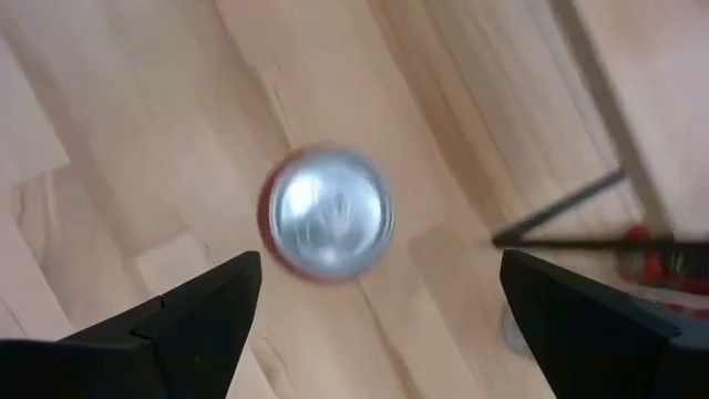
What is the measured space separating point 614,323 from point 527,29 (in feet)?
1.110

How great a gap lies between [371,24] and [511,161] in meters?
0.166

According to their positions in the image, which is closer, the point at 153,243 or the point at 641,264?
the point at 153,243

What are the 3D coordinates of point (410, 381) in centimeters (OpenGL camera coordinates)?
(4.5, -14.0, -27.9)

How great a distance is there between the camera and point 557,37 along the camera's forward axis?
33.5 cm

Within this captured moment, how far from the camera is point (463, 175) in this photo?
0.996ft

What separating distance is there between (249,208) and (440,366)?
0.632 feet

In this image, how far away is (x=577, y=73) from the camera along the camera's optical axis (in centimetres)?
33.7

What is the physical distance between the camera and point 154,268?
0.249m

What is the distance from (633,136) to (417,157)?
0.224 meters

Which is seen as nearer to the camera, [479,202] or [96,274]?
[96,274]

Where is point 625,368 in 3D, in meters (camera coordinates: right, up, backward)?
(0.049, -0.030, -0.065)

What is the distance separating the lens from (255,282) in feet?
0.329

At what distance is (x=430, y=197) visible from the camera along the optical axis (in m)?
0.296

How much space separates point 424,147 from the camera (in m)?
0.298

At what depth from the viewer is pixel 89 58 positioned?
252mm

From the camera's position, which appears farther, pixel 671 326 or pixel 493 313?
pixel 493 313
